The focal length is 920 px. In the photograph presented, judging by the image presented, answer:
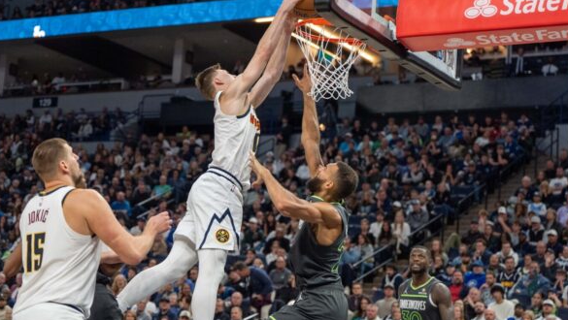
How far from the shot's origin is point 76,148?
1127 inches

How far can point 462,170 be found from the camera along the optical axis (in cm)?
2014

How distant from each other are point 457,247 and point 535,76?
895cm

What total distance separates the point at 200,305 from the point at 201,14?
22.8 meters

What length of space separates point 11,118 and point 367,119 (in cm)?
1359

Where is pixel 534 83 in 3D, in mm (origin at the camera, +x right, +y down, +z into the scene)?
(6608, -2011, 24231)

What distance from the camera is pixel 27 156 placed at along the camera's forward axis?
29.2 meters

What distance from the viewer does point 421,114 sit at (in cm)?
2564

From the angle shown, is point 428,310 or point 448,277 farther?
point 448,277

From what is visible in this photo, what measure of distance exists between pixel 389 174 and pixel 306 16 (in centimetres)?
1263

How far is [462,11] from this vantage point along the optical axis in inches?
385

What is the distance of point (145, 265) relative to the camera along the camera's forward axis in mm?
18242

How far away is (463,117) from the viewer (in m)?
24.8

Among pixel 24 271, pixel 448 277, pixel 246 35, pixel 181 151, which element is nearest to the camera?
pixel 24 271

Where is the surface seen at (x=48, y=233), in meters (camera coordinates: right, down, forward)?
(-1.38, 0.43, 5.38)

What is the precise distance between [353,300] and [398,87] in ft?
40.8

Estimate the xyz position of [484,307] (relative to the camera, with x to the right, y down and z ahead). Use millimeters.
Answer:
(2985, 2199, 13644)

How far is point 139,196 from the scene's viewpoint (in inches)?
914

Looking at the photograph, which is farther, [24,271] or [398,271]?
[398,271]

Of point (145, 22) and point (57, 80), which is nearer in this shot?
point (145, 22)

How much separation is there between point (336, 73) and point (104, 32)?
75.0 feet

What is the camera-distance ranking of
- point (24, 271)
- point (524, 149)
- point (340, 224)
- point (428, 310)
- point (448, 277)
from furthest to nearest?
point (524, 149) > point (448, 277) > point (428, 310) > point (340, 224) > point (24, 271)

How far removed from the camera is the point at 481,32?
9.78m
